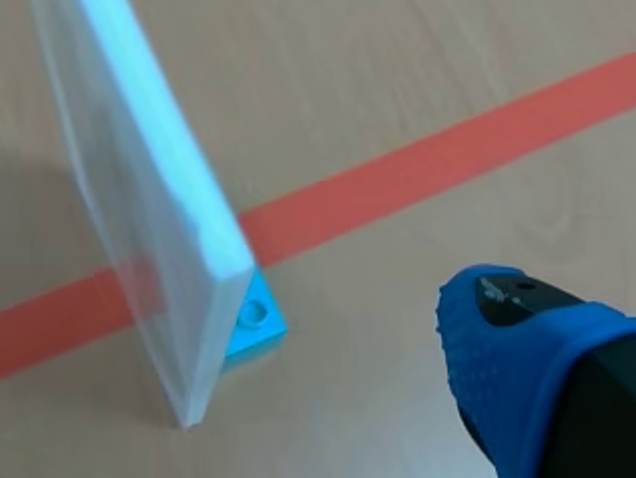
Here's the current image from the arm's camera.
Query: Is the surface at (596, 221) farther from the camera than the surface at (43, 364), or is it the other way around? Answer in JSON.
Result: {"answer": "surface at (596, 221)"}
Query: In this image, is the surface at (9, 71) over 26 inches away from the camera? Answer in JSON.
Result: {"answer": false}
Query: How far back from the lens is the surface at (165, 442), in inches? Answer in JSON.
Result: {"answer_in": 9}
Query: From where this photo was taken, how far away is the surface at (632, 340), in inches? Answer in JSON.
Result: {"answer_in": 4}
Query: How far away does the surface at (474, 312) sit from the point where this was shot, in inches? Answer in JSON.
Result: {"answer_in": 5}
